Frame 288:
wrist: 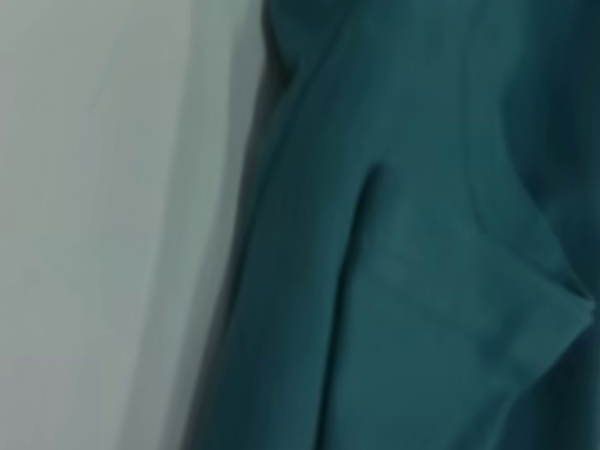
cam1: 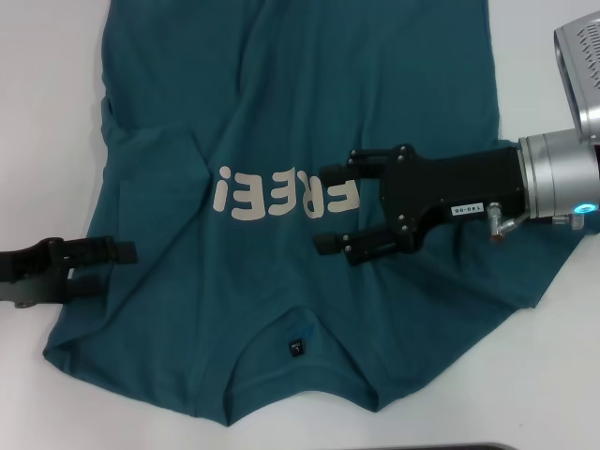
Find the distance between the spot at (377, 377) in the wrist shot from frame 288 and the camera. About 22.4 cm.
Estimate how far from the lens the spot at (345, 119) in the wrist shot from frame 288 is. About 21.5 cm.
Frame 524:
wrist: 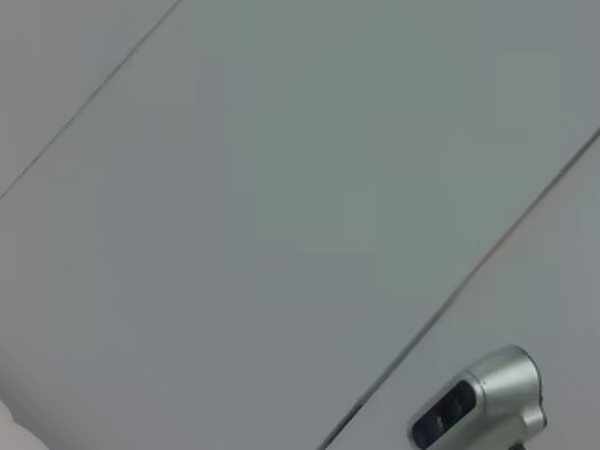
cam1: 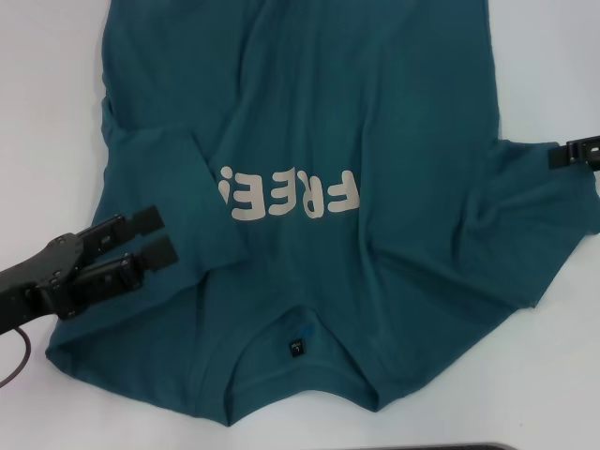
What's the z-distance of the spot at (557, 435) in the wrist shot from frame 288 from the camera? About 27.5 cm.
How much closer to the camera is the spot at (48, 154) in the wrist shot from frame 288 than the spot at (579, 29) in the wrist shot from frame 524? 79.1 cm.
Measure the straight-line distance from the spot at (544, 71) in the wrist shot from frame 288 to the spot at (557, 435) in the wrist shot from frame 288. About 10.9 cm.
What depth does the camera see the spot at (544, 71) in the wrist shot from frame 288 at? About 33.0 cm.
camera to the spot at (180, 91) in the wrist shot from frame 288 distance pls About 20.8 cm.
